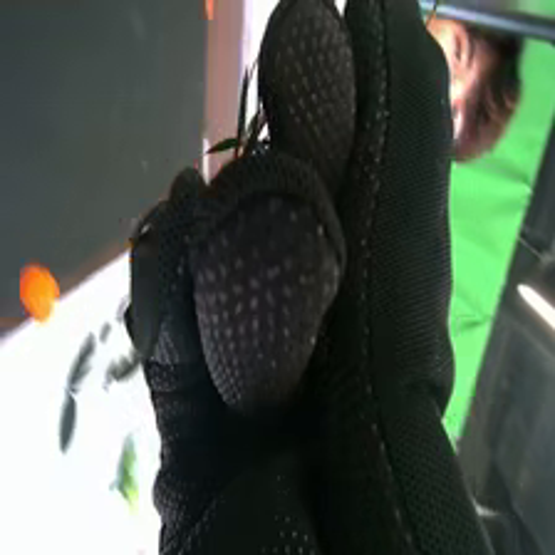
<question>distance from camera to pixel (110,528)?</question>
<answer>It's roughly 23.5 centimetres from the lens.</answer>
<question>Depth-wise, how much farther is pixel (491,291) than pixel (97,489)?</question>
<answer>by 98.1 centimetres</answer>
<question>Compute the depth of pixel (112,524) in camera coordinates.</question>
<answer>23.7 centimetres or so.</answer>
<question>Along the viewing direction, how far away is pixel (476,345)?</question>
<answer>Around 126.1 centimetres.</answer>
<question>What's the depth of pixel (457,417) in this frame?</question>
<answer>Maybe 135.5 centimetres.</answer>
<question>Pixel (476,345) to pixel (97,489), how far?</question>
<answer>They're about 147.3 centimetres apart.</answer>
